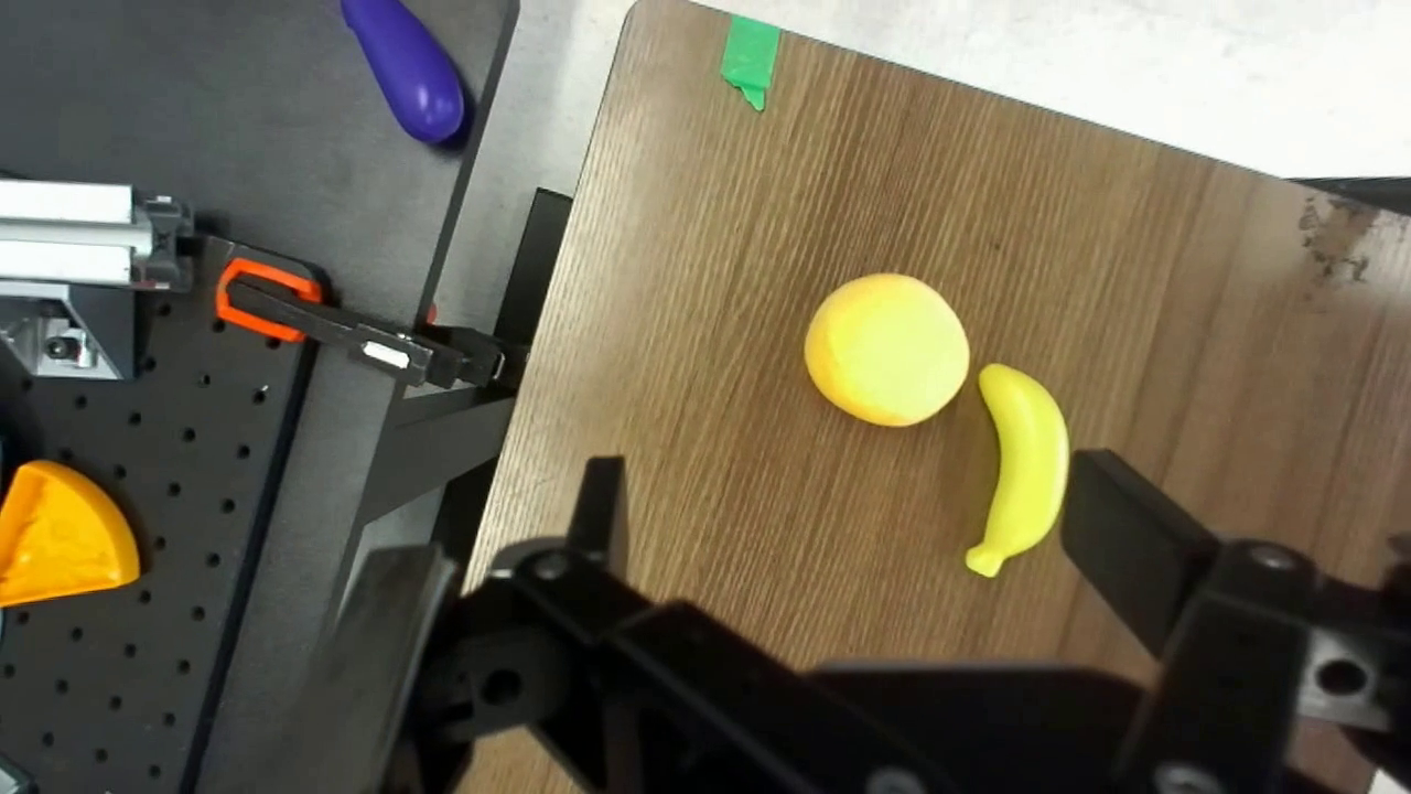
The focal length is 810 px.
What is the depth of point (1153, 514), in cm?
13.3
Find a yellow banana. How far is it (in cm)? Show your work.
Location: (1022, 470)
Edge pixels: (1014, 555), (1027, 375)
Size in the image = sqrt((1027 - 1014)^2 + (555 - 375)^2) = 180 px
Physical size: about 8.5 cm
Distance = focal length * physical size / size in the image = 810 * 8.5 / 180 = 38.2 cm
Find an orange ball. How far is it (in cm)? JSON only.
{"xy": [889, 350], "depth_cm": 33.6}
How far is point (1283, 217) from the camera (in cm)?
38.6
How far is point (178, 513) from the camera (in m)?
0.366
